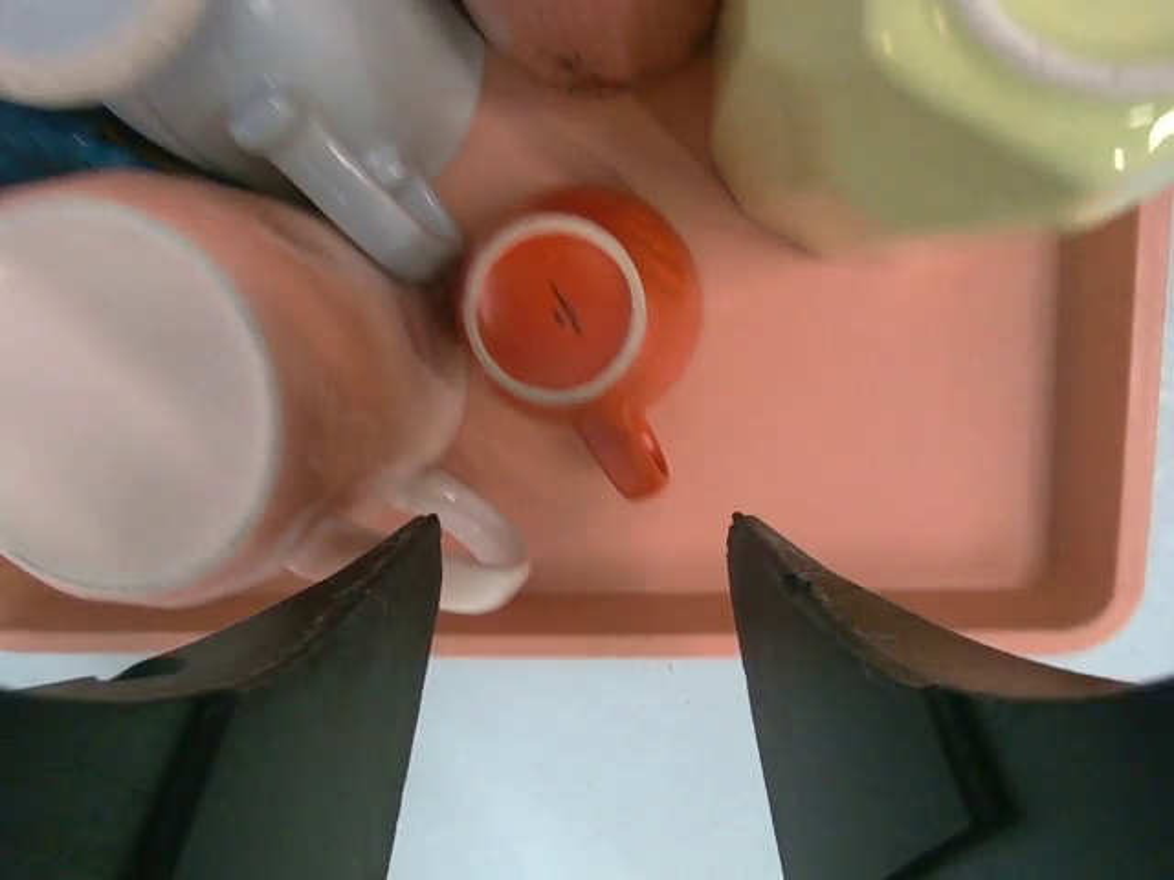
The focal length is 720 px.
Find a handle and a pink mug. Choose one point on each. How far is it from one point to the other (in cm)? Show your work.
Handle: pixel (620, 440), depth ~ 17.2 cm
Pink mug: pixel (226, 389), depth ~ 12.4 cm
Gap across the image ~ 7.1 cm
Depth gap = 17.2 - 12.4 = 4.8 cm
Total distance = sqrt(gap across the image**2 + depth gap**2) = sqrt(7.1**2 + 4.8**2) = 8.6 cm
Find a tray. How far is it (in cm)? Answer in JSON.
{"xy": [930, 411], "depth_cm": 19.6}
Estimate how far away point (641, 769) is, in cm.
24.6
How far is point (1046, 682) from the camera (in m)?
0.06
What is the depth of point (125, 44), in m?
0.11
